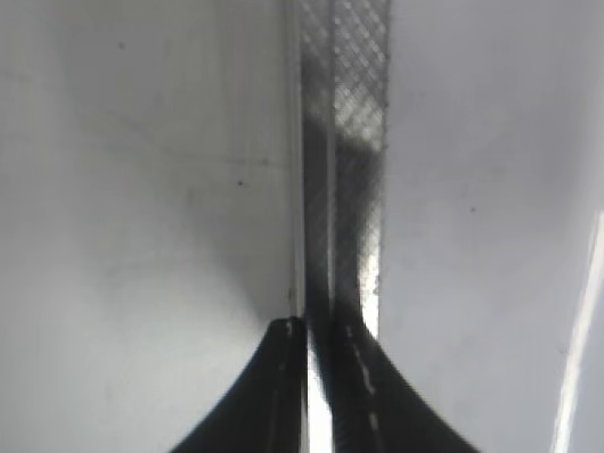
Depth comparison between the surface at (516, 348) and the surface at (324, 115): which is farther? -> The surface at (516, 348).
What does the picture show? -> It shows dark gripper fingertips at a shiny, textured grey strip running between pale, speckled surfaces.
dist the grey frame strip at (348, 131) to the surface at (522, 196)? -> 4.0 cm.
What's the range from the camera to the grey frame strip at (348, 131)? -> 10.1 cm.
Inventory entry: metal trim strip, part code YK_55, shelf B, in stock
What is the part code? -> YK_55
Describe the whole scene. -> A blurry close-up shows pale grey surfaces with small dark specks, split by a vertical metallic-looking strip with a patterned texture. Two dark gripper fingers reach in from the bottom and meet near the strip. A bright, thin line runs along the right side.
